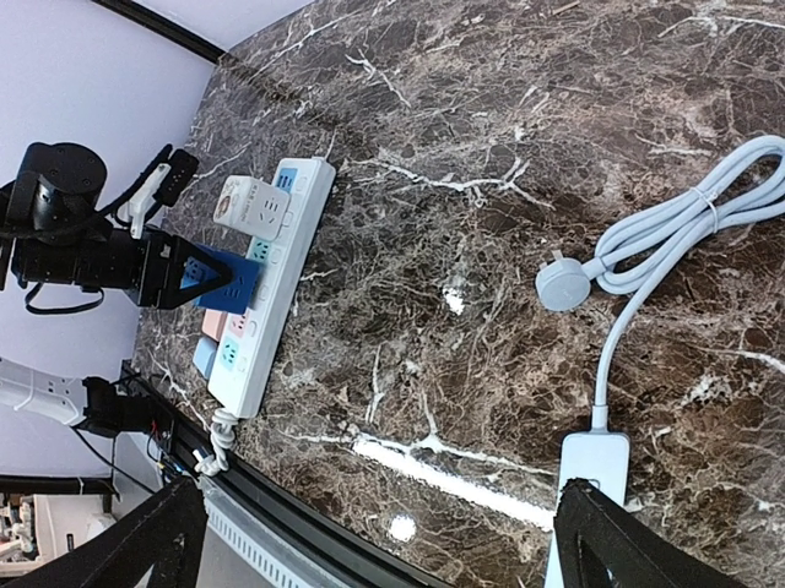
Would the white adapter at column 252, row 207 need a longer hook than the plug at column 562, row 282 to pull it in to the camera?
yes
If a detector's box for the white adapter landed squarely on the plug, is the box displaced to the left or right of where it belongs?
right
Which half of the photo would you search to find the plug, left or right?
right
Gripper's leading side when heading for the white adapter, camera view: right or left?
left
